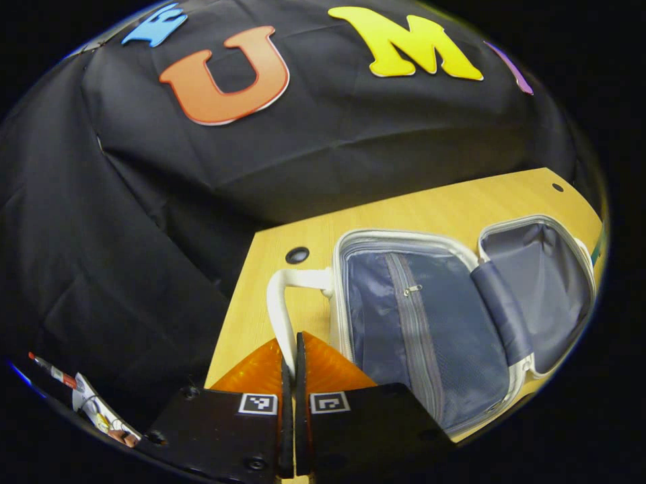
Input: Distance of the wooden table @ x=404, y=208 from the lens?
Output: 444 millimeters
Input: Of the surface at x=254, y=157 and the suitcase @ x=424, y=322, which sits deeper in the scene?
Output: The surface at x=254, y=157
Input: Give the depth of the surface at x=317, y=197 relative to the camera.
Output: 483 millimeters
Input: How far would I have to move to get from the suitcase @ x=424, y=322 to the surface at x=402, y=308 in a straight line?
Output: 32 millimeters
Input: Check if the surface at x=147, y=166 is closer to camera than the surface at x=366, y=318.
Output: Nope
Input: Tell me the distance between the camera and the surface at x=220, y=224.
Output: 516 millimeters
Input: Which of the surface at x=293, y=380 and the surface at x=402, y=308 is at the front, depth-wise?
Output: The surface at x=293, y=380
Input: Could you work out the distance between the surface at x=147, y=166 and the surface at x=254, y=157?
Output: 293 millimeters
